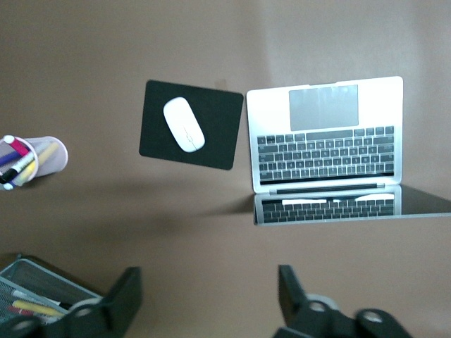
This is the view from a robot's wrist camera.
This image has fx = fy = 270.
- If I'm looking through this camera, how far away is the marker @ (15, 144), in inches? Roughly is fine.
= 20
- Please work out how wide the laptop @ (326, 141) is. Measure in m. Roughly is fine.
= 0.30
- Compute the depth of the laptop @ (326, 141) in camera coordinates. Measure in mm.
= 549
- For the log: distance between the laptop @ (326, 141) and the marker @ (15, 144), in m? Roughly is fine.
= 0.60
